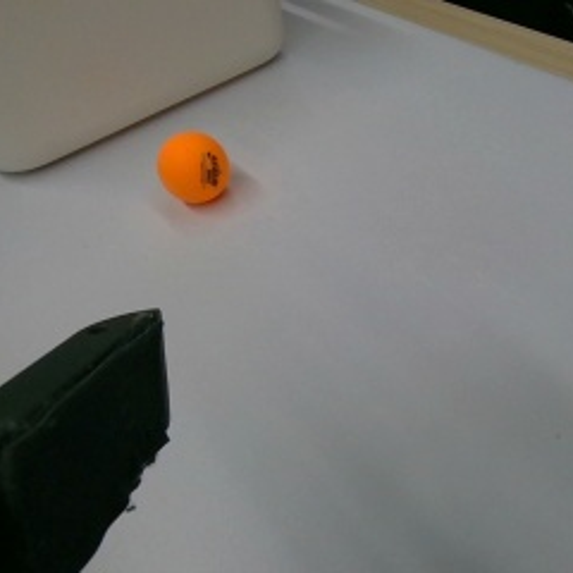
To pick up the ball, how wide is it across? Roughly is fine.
about 39 millimeters
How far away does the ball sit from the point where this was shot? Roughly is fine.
about 285 millimeters
